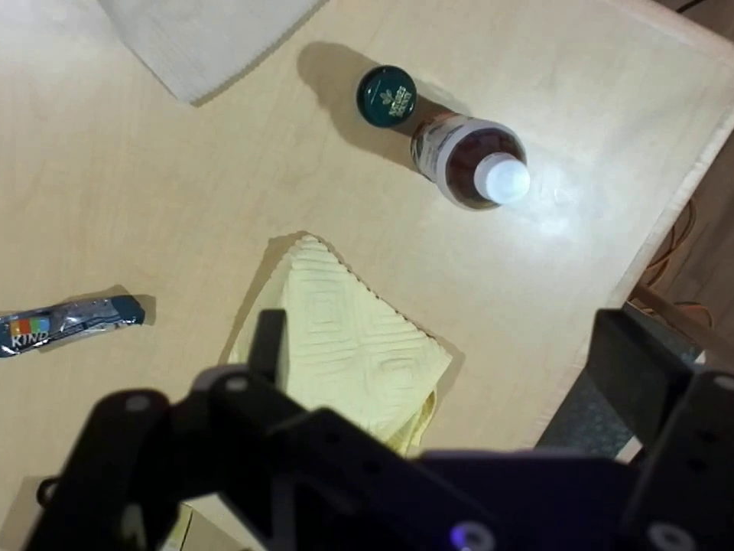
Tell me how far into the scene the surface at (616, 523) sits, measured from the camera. 83 mm, roughly.
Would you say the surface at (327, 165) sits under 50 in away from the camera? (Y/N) Y
